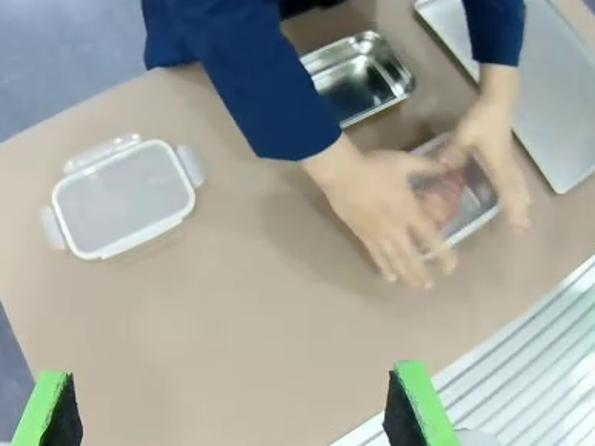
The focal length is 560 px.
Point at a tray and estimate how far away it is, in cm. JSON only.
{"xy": [354, 71], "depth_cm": 84.6}
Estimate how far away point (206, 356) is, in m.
0.703
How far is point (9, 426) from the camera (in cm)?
153.9
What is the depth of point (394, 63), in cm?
80.6
